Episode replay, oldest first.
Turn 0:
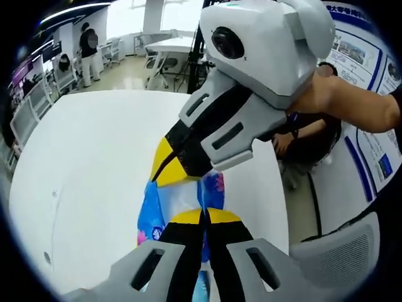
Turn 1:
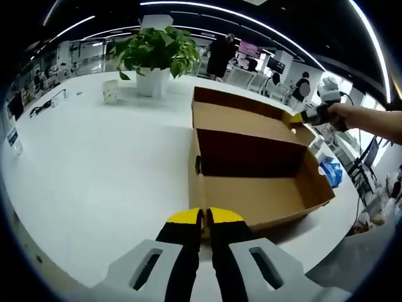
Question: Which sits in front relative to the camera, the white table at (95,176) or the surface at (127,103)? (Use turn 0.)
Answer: the white table at (95,176)

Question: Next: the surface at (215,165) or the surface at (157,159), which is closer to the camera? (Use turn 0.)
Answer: the surface at (215,165)

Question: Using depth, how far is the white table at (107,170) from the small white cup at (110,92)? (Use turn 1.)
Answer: 332mm

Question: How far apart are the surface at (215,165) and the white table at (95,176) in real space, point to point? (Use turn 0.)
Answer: 298mm

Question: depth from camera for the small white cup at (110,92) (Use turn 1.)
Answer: 360mm

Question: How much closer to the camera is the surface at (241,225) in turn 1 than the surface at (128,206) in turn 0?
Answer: 130mm

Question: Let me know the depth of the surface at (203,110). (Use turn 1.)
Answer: 285mm

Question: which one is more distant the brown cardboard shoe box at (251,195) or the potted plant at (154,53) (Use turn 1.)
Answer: the potted plant

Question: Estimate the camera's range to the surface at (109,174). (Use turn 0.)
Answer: 237mm

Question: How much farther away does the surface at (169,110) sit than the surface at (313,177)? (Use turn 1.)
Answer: 189mm

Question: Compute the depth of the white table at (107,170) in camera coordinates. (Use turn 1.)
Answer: 205mm

